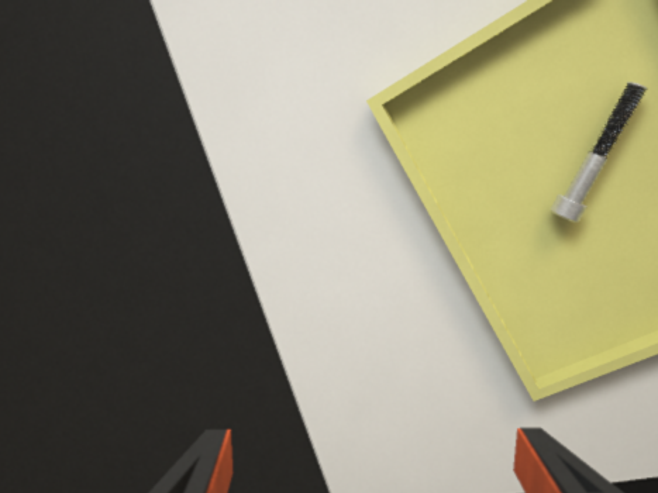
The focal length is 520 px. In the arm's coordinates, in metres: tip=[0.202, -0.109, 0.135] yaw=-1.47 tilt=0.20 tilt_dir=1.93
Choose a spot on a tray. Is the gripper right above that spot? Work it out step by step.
Tray: at (650, 206)
Going straight down, the gripper lands at: (405, 263)
Offset right in the picture ≈ 0.100 m
Offset up in the picture ≈ 0.032 m
Picture right, in the arm's axes = (cos(yaw), sin(yaw)) = (cos(-1.47), sin(-1.47)) = (0.101, -0.995)
Picture up, in the arm's axes = (-sin(yaw), cos(yaw)) = (0.995, 0.101)
Move = offset right × picture right + offset up × picture up = 0.100 × (0.101, -0.995) + 0.032 × (0.995, 0.101) = (0.042, -0.096) m
Target = tip + move = (0.202, -0.109) + (0.042, -0.096) = (0.244, -0.205) m
Length of the move = √(0.042² + (-0.096)²) = 0.105 m
Lined up (within 0.02 m)? 0.105 ≥ 0.02, so no
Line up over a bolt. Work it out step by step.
Bolt: at (598, 155)
Going straight down, the gripper lands at: (405, 263)
Offset right in the picture ≈ 0.074 m
Offset up in the picture ≈ 0.054 m
Picture right, in the arm's axes = (cos(yaw), sin(yaw)) = (cos(-1.47), sin(-1.47)) = (0.101, -0.995)
Picture up, in the arm's axes = (-sin(yaw), cos(yaw)) = (0.995, 0.101)
Move = offset right × picture right + offset up × picture up = 0.074 × (0.101, -0.995) + 0.054 × (0.995, 0.101) = (0.061, -0.068) m
Target = tip + move = (0.202, -0.109) + (0.061, -0.068) = (0.263, -0.177) m
Length of the move = √(0.061² + (-0.068)²) = 0.091 m
Already lined up (within 0.02 m)? 0.091 ≥ 0.02, so no
